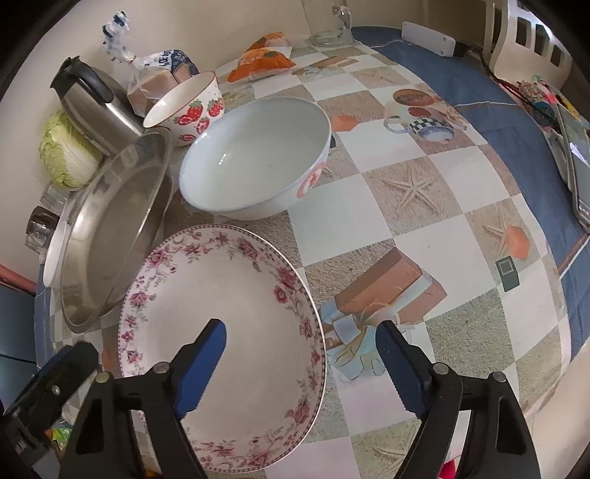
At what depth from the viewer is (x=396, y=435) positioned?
105mm

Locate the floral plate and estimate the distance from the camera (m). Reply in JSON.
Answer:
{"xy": [261, 344], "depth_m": 0.144}

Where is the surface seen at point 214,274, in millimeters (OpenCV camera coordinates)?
(-65, 11, 166)

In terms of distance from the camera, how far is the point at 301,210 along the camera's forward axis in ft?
0.569

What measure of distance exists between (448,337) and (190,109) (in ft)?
1.038

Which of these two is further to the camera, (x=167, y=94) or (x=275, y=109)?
(x=167, y=94)

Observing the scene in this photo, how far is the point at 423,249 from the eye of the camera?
0.465 feet

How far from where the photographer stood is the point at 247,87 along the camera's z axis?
0.268 meters

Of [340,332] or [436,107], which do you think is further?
[436,107]

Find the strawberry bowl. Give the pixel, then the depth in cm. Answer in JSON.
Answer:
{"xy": [188, 107], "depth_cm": 18.5}

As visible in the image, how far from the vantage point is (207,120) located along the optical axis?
22.1 cm

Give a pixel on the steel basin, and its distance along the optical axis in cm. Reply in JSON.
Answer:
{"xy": [110, 228], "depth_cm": 20.5}

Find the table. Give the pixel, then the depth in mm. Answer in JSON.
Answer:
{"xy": [424, 228], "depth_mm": 145}

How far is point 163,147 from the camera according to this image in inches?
6.55

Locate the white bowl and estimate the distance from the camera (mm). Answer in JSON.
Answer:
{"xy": [254, 158], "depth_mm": 176}

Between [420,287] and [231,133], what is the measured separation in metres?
0.193

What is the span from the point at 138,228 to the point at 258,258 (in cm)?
8.7

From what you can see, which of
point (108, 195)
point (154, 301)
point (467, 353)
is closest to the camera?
point (467, 353)

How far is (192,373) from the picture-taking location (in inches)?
2.82

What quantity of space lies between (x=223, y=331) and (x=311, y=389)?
0.058m

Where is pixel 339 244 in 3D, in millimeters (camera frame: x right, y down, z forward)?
(28, -11, 158)

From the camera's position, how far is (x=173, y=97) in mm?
229
